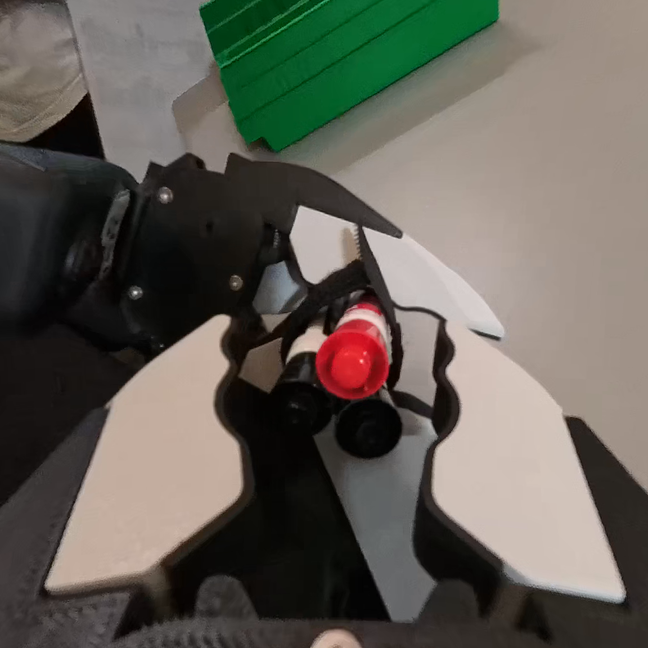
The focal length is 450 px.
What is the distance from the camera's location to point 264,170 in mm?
175

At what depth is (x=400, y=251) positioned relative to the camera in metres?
0.171

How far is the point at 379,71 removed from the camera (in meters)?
0.471

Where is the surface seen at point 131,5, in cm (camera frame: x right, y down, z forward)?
(-27.2, -45.3, 68.6)

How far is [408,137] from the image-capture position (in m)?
0.425

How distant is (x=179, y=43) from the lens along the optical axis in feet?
2.381

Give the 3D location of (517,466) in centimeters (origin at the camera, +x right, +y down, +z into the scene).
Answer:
(3.5, 2.6, 7.8)

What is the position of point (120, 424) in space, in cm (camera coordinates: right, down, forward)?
(-3.9, 2.0, 8.8)

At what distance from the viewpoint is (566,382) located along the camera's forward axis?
24.1cm

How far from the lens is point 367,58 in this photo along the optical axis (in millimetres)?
458

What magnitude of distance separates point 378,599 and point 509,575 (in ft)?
0.668

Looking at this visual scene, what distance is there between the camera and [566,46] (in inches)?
15.80

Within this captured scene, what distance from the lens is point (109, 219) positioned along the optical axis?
154mm
